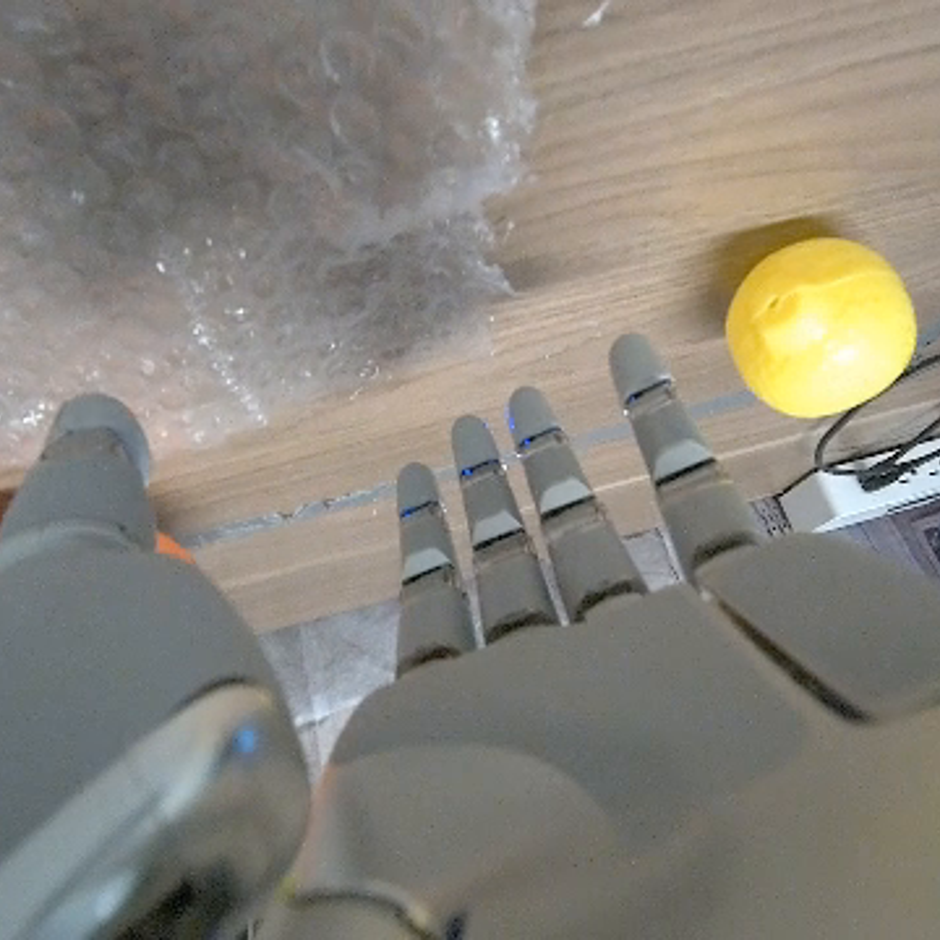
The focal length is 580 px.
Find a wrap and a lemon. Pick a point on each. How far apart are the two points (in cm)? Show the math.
Wrap: at (19, 212), depth ≈ 13.7 cm
Lemon: at (821, 325), depth ≈ 20.0 cm
Offset in the image plane ≈ 22.9 cm
Depth offset = 20.0 − 13.7 = 6.3 cm
Straight-line distance = √(offset in the image plane² + depth offset²) = √(22.9² + 6.3²) = 23.8 cm
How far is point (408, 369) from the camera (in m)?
0.234
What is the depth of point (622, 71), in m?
0.144
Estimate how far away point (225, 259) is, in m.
0.163
